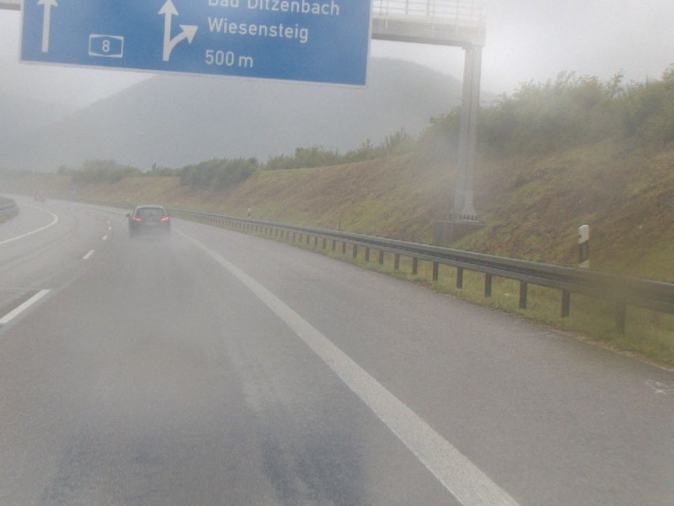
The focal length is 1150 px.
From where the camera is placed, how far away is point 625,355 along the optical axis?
12137 mm

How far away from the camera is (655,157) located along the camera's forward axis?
32.8 metres

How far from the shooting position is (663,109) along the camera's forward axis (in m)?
34.5

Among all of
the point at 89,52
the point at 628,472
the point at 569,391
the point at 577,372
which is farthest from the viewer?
the point at 89,52

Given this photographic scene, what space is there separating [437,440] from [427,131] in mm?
29509

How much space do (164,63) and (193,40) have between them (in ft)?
3.79

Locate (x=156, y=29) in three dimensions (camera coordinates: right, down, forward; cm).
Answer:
(-563, -666, 3531)

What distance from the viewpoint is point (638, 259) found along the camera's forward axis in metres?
24.6

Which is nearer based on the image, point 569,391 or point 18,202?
point 569,391

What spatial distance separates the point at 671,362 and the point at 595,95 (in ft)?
104

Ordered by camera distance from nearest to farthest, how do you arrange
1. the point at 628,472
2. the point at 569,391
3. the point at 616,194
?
the point at 628,472 → the point at 569,391 → the point at 616,194

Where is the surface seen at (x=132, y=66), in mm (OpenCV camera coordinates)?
(-6377, -5553, 35255)

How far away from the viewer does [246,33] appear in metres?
35.8

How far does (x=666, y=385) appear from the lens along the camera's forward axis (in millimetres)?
10268

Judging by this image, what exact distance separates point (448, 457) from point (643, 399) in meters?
2.76

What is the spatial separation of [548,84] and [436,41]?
9.68m

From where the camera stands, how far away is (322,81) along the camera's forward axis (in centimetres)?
3630

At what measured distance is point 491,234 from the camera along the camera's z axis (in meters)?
34.8

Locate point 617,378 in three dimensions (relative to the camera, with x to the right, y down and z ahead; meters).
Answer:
(2.46, 1.05, 10.50)

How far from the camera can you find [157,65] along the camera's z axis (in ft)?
116

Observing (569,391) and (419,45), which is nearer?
(569,391)

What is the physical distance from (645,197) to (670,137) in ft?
19.5
